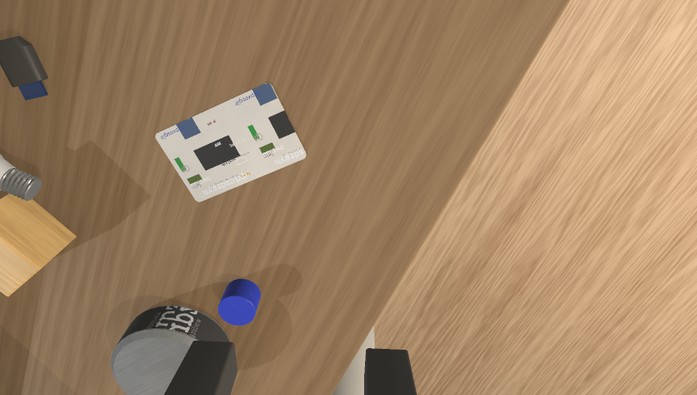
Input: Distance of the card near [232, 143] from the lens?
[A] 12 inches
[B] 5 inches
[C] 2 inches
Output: A
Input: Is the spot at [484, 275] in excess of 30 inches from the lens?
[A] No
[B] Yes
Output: B
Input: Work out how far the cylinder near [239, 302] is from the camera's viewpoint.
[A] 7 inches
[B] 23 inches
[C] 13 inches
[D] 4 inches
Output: C
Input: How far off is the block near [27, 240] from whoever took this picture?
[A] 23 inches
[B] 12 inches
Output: B
